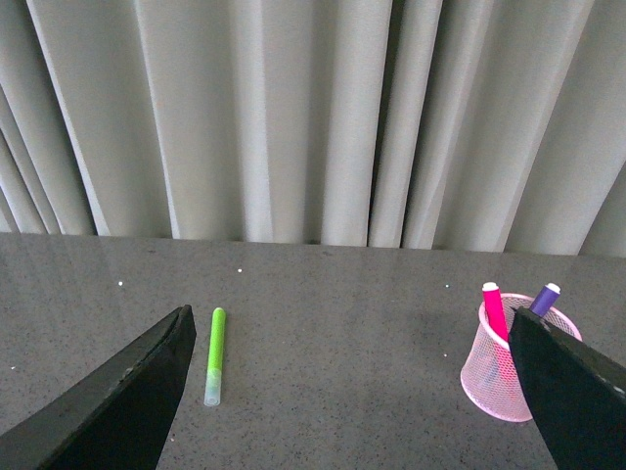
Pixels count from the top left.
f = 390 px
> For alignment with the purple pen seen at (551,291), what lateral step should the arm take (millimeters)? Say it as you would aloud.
one hundred ninety-seven millimetres right
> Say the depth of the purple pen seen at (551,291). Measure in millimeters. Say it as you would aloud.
three hundred thirty-four millimetres
